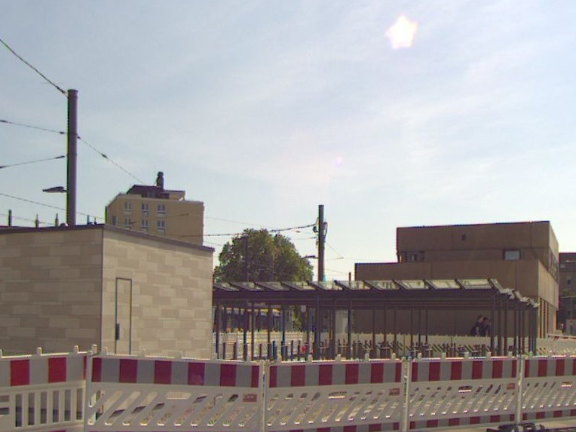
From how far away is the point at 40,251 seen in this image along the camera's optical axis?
459 inches

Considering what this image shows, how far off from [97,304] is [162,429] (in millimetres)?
3728

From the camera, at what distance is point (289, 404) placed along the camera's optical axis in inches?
548

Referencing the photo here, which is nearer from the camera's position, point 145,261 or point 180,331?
point 145,261

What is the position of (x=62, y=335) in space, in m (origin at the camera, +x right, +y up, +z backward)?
(-3.57, -1.80, -11.36)

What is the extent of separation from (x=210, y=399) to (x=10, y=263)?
488 cm

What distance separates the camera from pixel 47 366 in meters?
7.51

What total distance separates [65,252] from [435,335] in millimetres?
25464

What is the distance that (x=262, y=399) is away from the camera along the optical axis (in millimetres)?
14656

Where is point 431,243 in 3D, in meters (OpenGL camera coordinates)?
(8.92, -1.77, -47.42)

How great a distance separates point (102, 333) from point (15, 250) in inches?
80.1

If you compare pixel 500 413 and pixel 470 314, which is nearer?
pixel 500 413

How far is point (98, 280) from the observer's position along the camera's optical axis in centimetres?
1130

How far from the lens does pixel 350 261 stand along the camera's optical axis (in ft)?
130

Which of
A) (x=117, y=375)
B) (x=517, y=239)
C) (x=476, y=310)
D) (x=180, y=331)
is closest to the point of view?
(x=117, y=375)

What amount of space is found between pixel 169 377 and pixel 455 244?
40521mm

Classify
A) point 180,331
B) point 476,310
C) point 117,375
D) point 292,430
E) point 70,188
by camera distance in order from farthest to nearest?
1. point 476,310
2. point 70,188
3. point 180,331
4. point 292,430
5. point 117,375

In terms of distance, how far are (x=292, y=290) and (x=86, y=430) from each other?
1436 centimetres

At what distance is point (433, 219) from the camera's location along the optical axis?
4758 cm

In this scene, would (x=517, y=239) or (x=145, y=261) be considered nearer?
(x=145, y=261)

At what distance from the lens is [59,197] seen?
1858 centimetres

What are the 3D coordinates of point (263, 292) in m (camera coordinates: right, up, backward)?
(-0.76, -2.18, -21.95)

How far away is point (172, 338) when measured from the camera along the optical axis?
13.3 metres
